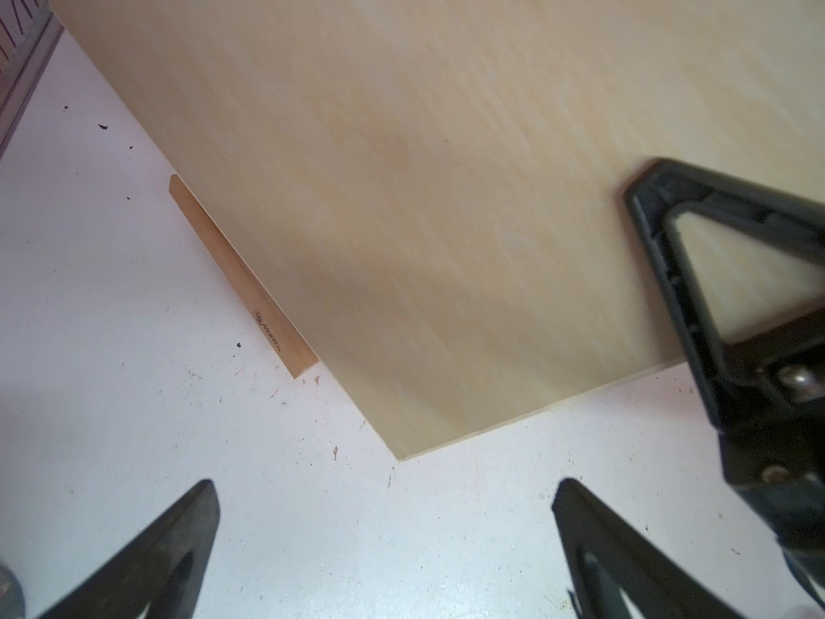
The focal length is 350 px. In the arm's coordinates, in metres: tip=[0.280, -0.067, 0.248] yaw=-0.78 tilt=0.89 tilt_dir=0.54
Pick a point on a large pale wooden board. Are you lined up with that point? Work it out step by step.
Large pale wooden board: pixel (409, 151)
Spot straight below the gripper: (305, 468)
Gap right in the image ≈ 0.008 m
Gap up in the image ≈ 0.113 m
Image right, in the arm's axes = (cos(yaw), sin(yaw)) = (cos(-0.78), sin(-0.78)) = (0.711, -0.703)
Image up, in the arm's axes = (-sin(yaw), cos(yaw)) = (0.703, 0.711)
Move = gap right × image right + gap up × image up = 0.008 × (0.711, -0.703) + 0.113 × (0.703, 0.711) = (0.085, 0.075) m
Goal = tip + move = (0.280, -0.067) + (0.085, 0.075) = (0.365, 0.008) m
Distance to move = √(0.085² + 0.075²) = 0.113 m
Lined up (within 0.02 m)? 0.113 ≥ 0.02, so no
